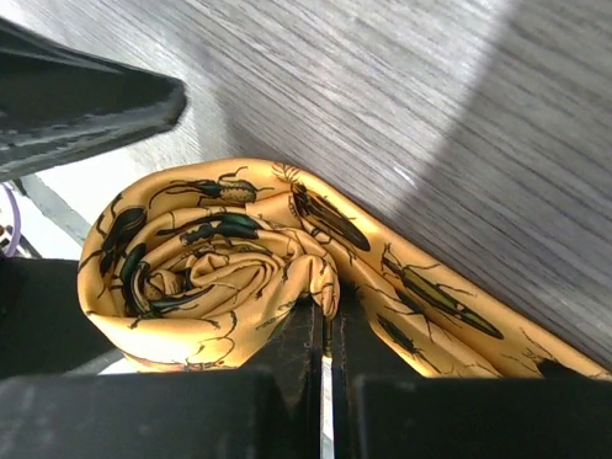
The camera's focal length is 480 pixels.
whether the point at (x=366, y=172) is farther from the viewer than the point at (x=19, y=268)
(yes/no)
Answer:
no
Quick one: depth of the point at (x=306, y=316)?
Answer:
~11.5 cm
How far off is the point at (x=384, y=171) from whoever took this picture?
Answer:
~10.2 cm
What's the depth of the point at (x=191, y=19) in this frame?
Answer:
~11.4 cm
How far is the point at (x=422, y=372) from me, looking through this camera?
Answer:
~11.6 cm
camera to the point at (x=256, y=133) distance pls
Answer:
~12.8 cm
